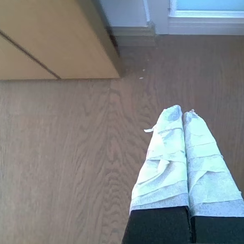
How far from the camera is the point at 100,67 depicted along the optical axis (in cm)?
62.2

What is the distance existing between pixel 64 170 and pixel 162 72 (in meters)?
0.350

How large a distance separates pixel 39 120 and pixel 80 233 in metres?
0.298

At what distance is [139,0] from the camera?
0.566 meters

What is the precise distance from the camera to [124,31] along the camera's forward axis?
0.671m

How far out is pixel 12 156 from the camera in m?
0.715

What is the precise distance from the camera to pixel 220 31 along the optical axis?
68.3 centimetres

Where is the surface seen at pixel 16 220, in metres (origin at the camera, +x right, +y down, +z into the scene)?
(-0.253, 0.239, 0.687)

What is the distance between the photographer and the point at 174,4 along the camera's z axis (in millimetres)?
613

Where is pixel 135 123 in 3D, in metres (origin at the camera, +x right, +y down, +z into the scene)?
(0.036, 0.004, 0.688)

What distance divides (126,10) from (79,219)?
49.3cm

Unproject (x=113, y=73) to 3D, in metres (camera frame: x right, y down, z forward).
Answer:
(-0.018, -0.117, 0.666)

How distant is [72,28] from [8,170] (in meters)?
0.423

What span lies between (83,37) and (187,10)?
297 mm

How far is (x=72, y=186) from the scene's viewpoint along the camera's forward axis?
68.0 cm

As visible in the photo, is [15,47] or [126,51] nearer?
[15,47]

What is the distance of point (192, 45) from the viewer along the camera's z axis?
27.66 inches

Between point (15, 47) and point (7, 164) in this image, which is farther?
point (7, 164)

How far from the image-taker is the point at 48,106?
724 mm

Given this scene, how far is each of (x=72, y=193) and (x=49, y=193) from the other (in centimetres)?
5.7

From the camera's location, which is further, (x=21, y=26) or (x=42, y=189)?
(x=42, y=189)
